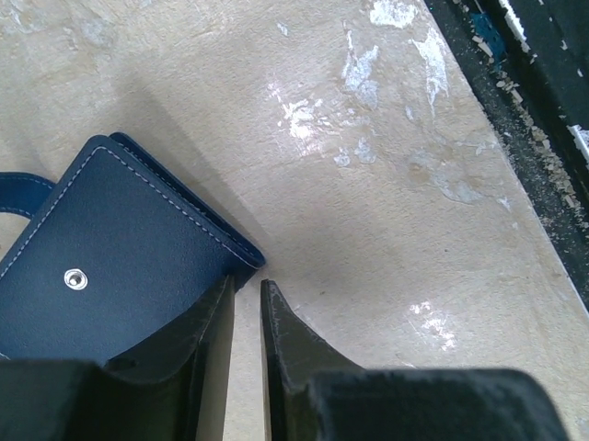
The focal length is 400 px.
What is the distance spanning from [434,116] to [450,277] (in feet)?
0.189

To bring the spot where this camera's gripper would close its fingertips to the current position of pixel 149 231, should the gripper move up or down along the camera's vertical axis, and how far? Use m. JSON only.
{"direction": "up", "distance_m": 0.021}

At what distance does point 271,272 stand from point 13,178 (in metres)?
0.107

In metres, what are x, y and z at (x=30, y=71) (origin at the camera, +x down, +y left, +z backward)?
(-0.062, 0.109, -0.155)

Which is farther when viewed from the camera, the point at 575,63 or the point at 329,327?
the point at 329,327

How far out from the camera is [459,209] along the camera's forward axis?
5.58 inches

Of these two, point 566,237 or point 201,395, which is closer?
point 201,395

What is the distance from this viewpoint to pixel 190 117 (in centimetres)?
14.9

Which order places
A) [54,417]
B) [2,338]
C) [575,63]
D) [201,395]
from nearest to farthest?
[54,417] < [201,395] < [575,63] < [2,338]

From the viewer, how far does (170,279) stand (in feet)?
0.475

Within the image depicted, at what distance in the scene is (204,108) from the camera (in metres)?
0.147

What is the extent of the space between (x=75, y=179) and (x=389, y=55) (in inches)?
4.55

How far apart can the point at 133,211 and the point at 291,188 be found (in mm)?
58

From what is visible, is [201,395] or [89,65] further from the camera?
[89,65]

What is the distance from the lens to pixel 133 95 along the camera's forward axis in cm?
15.0

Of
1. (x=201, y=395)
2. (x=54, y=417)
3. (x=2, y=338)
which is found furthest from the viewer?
(x=2, y=338)

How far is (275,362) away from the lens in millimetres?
75

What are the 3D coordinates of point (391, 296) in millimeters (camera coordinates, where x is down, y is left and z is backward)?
(29, -37, -152)

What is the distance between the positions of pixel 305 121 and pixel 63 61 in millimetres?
101

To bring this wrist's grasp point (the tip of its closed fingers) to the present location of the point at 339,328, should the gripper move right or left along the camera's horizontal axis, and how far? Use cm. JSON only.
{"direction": "right", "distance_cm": 3.6}

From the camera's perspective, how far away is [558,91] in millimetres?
126

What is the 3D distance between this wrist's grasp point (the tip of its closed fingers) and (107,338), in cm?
5.9

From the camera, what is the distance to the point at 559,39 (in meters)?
0.123

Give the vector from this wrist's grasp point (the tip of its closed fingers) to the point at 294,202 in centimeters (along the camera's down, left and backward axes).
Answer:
(-3.2, -1.8, -0.3)

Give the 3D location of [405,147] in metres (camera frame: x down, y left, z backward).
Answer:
(-0.025, -0.038, -0.140)

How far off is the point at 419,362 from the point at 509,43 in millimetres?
116

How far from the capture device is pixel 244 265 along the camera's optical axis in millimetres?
146
